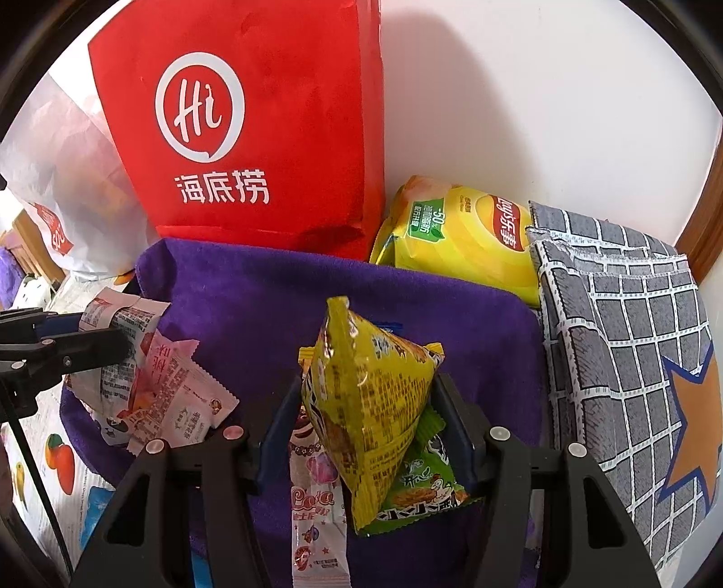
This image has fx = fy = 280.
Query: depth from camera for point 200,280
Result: About 0.225 meters
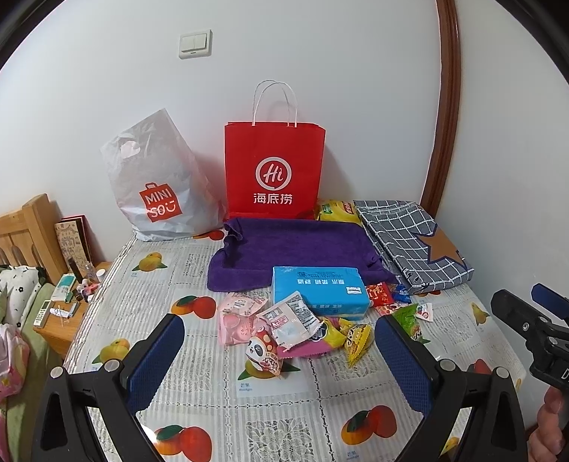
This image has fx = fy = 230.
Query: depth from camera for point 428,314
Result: About 0.359 meters
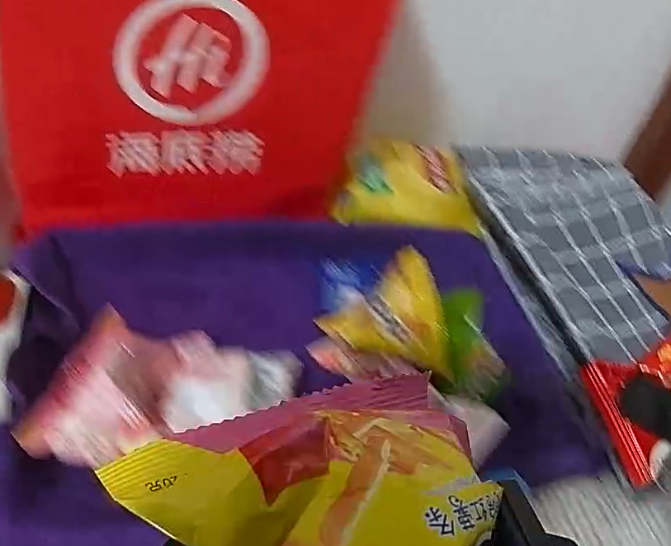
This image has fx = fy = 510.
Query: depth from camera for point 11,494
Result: About 0.183 meters
